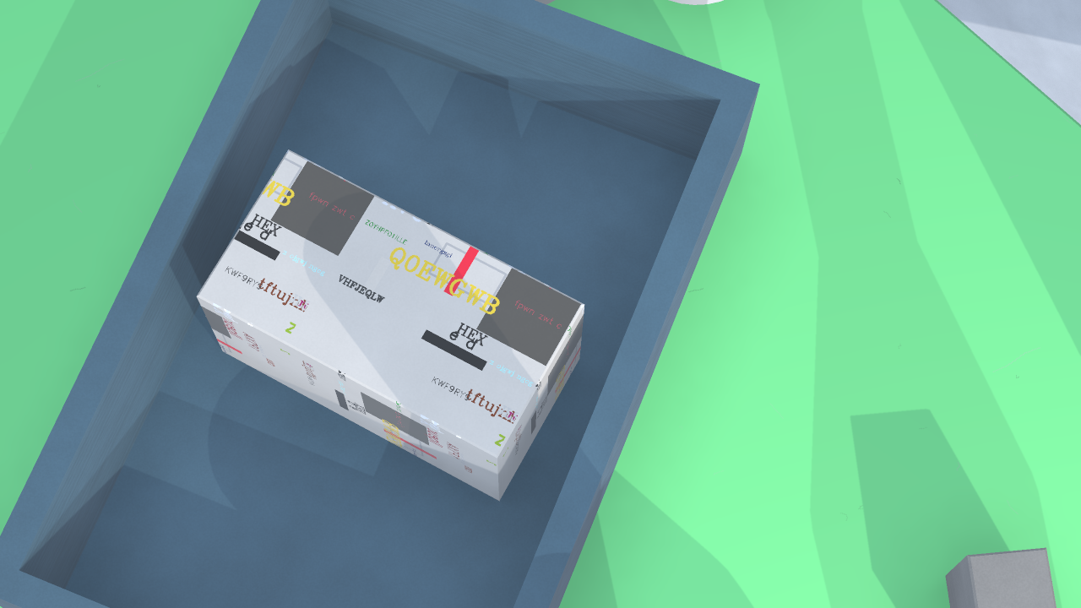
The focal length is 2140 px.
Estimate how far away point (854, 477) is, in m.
0.887
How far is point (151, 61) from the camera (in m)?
0.940
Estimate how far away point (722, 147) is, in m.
0.850
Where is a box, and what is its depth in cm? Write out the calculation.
Location: (393, 323)
Edge pixels: (234, 236), (551, 407)
Apparent span = sqrt((551 - 234)^2 + (407 - 236)^2) = 360 px
Real span: about 14.4 cm
Depth = focal length * real span / apparent span = 2140 * 14.4 / 360 = 85.6 cm
